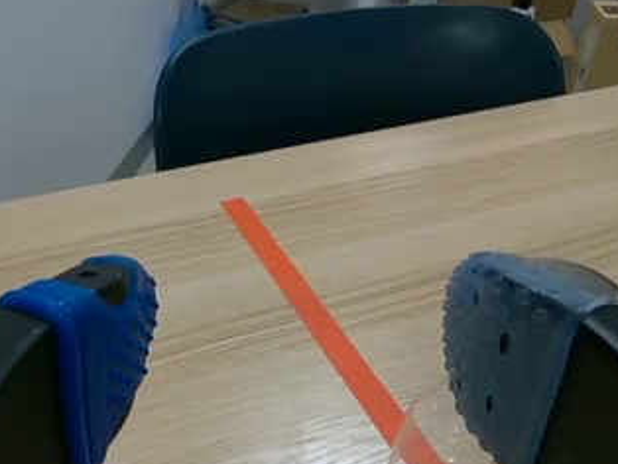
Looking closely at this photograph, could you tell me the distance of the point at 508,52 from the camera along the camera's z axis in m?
0.798

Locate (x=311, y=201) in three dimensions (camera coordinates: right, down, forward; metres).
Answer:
(0.001, -0.023, 0.605)

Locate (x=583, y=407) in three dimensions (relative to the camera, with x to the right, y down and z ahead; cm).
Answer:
(3.7, 2.4, 10.8)

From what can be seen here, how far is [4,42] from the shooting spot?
1.264m

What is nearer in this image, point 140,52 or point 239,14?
point 140,52

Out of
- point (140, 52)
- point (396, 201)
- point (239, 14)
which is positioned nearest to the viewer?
point (396, 201)

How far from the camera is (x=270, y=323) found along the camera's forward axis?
1.597 feet

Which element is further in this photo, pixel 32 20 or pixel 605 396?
pixel 32 20

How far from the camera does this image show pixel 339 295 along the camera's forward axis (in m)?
0.514

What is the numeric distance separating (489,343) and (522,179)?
54.3 centimetres

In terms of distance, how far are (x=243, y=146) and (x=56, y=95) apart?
89.4 centimetres

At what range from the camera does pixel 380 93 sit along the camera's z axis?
74.9cm

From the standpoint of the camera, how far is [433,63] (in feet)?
2.529

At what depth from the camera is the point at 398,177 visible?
642 mm

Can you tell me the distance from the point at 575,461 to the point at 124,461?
322mm

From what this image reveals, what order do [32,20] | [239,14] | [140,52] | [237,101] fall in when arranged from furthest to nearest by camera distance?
[239,14], [140,52], [32,20], [237,101]

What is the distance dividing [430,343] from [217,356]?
0.131 m

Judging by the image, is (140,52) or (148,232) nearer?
(148,232)

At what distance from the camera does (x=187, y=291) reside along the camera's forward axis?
507mm

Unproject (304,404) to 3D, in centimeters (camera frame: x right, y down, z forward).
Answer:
(-0.3, 9.7, 43.4)

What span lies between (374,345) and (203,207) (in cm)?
18.6

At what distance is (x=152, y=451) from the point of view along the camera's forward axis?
39.8cm

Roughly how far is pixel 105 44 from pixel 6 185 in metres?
0.484
